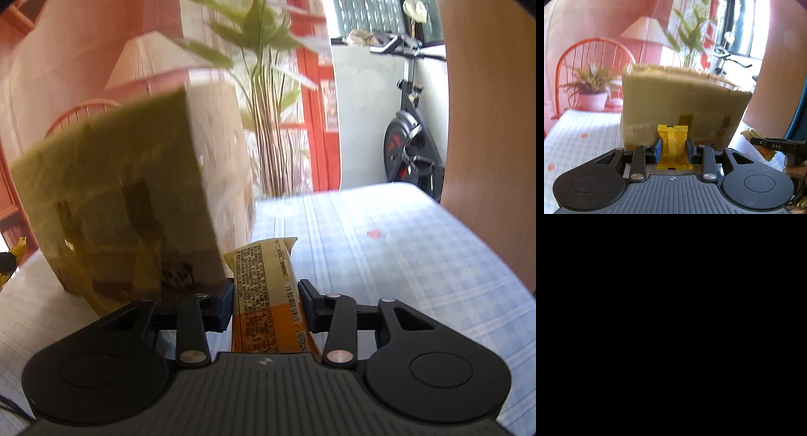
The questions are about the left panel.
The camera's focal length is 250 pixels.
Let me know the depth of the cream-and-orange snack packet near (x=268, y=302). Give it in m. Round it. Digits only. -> 0.11
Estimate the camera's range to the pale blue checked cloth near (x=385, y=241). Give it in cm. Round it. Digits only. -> 31
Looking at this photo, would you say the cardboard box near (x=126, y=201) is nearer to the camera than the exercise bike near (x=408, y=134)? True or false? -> True.
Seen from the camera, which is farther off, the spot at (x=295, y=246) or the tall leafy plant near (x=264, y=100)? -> tall leafy plant near (x=264, y=100)
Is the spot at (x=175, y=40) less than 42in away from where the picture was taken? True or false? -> True.
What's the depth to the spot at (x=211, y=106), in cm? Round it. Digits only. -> 21
